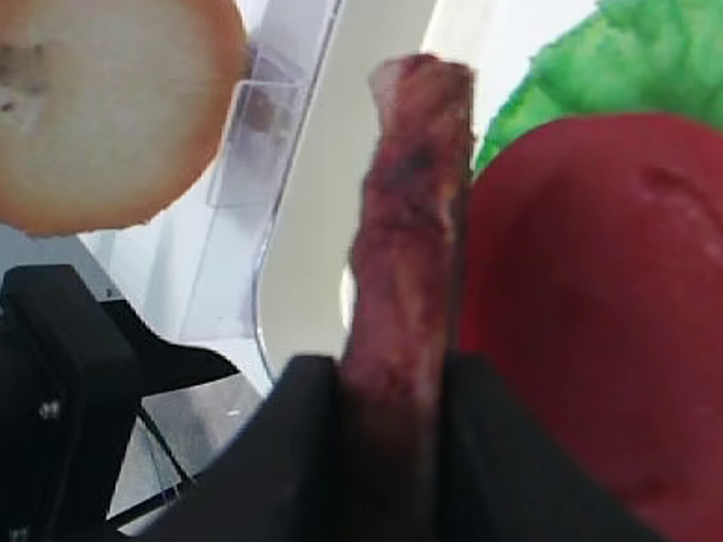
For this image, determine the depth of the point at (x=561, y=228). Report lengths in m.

roughly 0.164 m

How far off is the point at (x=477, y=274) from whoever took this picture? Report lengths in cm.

roughly 17.7 cm

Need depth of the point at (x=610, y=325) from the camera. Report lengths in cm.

roughly 15.8 cm

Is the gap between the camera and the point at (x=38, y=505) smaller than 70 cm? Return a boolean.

true

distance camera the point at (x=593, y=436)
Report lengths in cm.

roughly 16.2 cm

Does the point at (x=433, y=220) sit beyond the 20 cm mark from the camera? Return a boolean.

false

